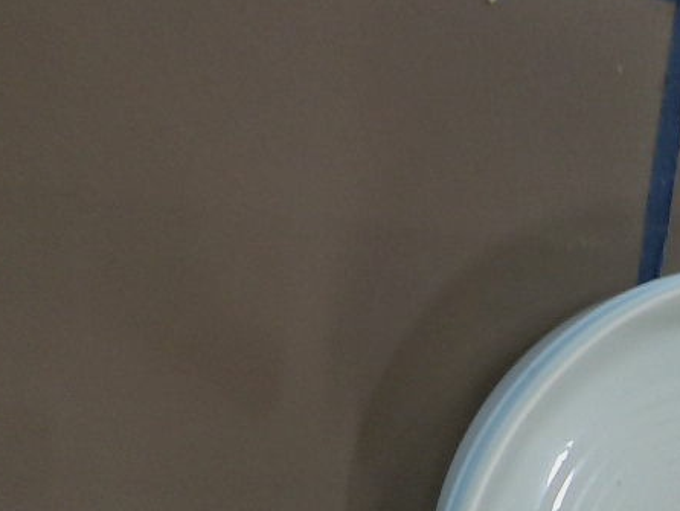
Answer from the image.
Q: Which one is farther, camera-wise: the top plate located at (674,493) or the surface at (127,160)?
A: The top plate located at (674,493) is more distant.
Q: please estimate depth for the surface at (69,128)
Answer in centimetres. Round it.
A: That's 18 cm.
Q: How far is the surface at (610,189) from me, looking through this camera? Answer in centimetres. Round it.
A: Estimated at 23 cm.
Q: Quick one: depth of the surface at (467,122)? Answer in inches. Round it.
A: Roughly 8 in from the viewpoint.
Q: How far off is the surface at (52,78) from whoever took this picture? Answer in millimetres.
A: It's roughly 177 mm from the lens.
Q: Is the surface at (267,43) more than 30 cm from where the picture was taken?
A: No
